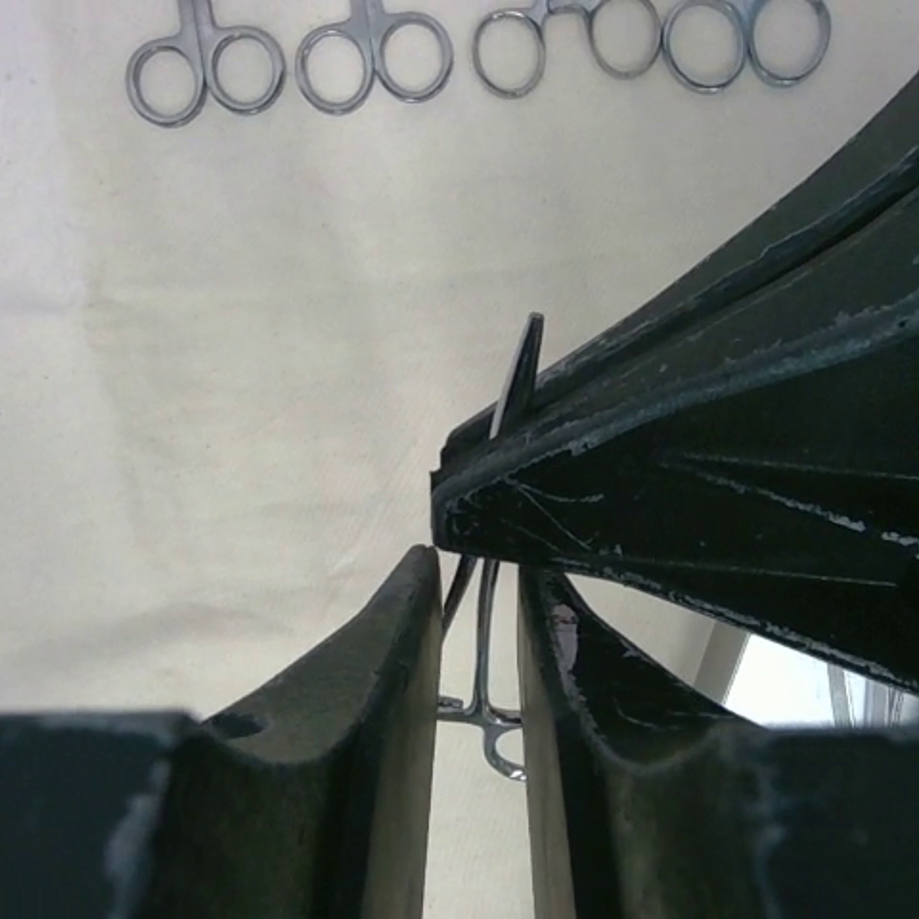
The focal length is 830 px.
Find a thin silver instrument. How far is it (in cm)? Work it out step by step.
Position in the image: (201, 39)
Edge pixels: (129, 64), (284, 64)
Apparent size = 284 − 129 = 155 px
Physical size ≈ 5.2 cm
Depth = focal length × physical size ÷ apparent size = 830 × 5.2 ÷ 155 = 27.8 cm
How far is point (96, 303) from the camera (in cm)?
28.0
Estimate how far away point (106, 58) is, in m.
0.274
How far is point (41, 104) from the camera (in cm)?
27.5
